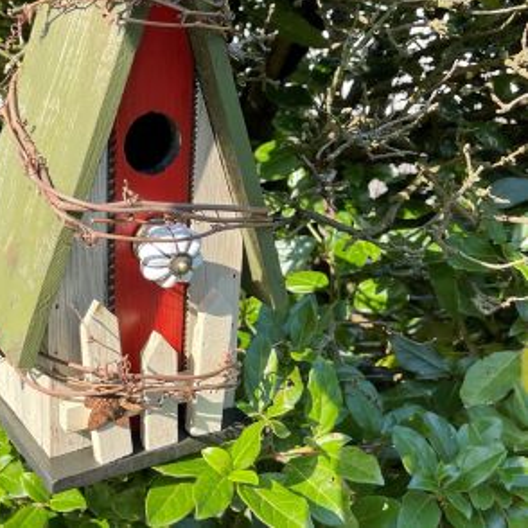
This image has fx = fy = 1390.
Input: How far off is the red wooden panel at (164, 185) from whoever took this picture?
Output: 80 cm
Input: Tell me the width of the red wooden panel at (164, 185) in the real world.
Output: 4 cm
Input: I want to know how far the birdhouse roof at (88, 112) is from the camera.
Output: 73 cm
